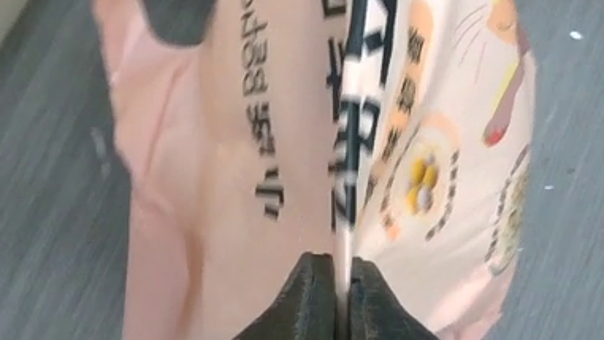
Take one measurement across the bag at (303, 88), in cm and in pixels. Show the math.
Real size ≈ 14.5 cm
Edges: (113, 105), (533, 69)
Size in pixels = √((533 − 113)² + (105 − 69)²) = 422 px
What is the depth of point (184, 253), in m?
0.213
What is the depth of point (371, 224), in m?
0.153
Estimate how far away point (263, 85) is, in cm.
17.4
